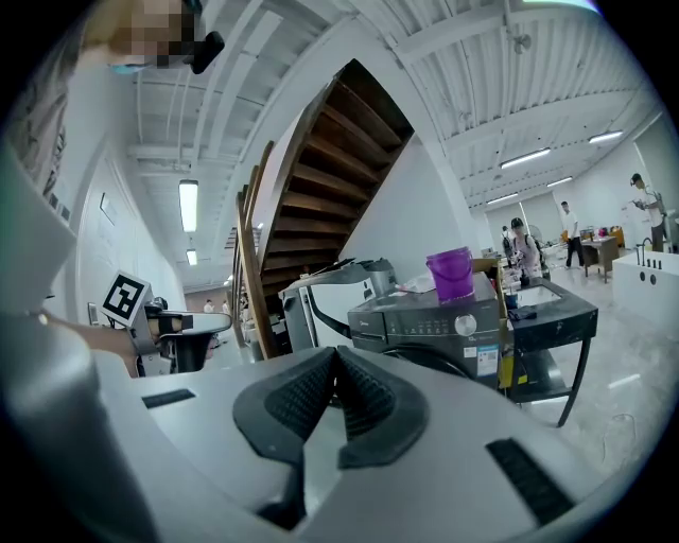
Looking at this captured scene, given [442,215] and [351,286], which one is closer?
[351,286]

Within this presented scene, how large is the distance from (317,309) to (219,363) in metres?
3.02

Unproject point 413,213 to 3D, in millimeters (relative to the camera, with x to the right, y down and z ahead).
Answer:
(841, -637, 1681)

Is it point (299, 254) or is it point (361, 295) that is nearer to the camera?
point (361, 295)

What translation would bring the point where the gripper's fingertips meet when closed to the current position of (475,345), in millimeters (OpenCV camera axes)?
(416, 175, 261)

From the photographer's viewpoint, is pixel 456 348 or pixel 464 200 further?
pixel 464 200

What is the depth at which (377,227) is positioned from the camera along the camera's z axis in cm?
198.7

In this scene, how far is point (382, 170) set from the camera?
5.889ft

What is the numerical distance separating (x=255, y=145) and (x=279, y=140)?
229mm

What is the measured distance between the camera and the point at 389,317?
572 millimetres

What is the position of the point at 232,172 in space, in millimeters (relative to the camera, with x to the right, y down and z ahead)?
(-1346, -1227, 1618)

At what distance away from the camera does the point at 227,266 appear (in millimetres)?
4543

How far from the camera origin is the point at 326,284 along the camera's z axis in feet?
3.32

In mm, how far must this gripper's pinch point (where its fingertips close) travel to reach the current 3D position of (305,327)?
1085

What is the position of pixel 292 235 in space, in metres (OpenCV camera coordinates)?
(-0.552, -0.390, 1.805)

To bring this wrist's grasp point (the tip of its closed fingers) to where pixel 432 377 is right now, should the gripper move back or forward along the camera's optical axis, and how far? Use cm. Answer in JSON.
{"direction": "back", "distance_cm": 4.3}

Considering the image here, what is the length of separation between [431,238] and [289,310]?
5.238 feet

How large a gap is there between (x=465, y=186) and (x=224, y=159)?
4477mm

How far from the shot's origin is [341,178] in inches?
63.94

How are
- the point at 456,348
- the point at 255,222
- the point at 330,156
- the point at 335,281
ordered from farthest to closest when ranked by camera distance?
the point at 255,222
the point at 330,156
the point at 335,281
the point at 456,348

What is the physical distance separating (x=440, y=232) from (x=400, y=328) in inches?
56.99

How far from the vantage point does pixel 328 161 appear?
4.350 ft

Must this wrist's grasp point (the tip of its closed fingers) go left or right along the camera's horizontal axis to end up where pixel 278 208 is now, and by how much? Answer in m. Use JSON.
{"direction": "left", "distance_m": 0.536}

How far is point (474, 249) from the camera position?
5.451 feet

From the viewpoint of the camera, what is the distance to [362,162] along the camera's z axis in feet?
5.25

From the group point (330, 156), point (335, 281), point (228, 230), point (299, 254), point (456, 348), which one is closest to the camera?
point (456, 348)

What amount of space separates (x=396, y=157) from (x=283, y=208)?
57.29 inches
